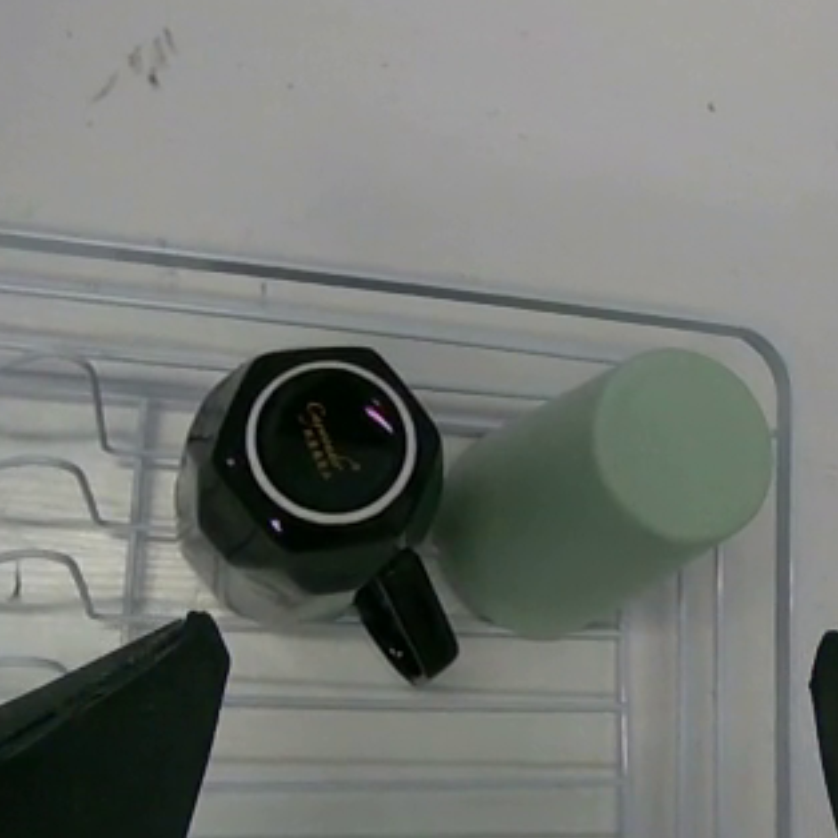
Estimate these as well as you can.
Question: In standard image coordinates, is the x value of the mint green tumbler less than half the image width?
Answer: no

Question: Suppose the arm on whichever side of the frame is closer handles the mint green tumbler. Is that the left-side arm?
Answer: no

